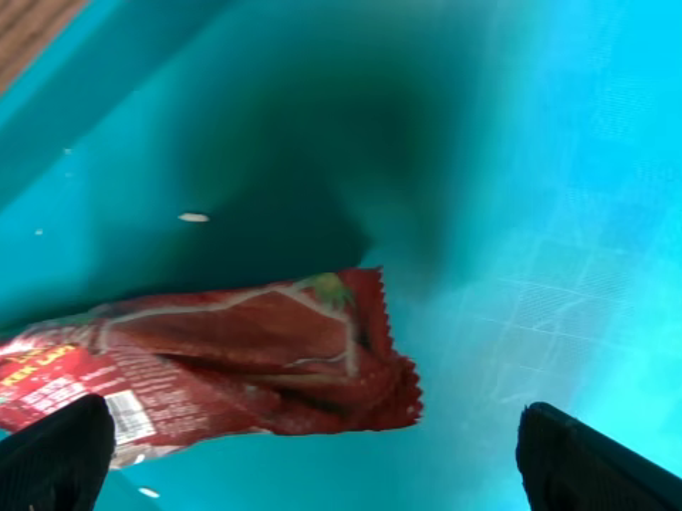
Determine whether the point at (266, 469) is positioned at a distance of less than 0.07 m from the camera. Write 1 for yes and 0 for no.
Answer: 0
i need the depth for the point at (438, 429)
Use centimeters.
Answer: I'd say 14.8 cm.
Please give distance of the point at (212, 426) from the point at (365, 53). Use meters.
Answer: The distance is about 0.096 m.
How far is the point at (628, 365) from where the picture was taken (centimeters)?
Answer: The camera is 13.2 cm from the point at (628, 365).
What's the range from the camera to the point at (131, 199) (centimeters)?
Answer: 12.3 cm.
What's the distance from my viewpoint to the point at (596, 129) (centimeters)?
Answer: Depth: 10.8 cm.
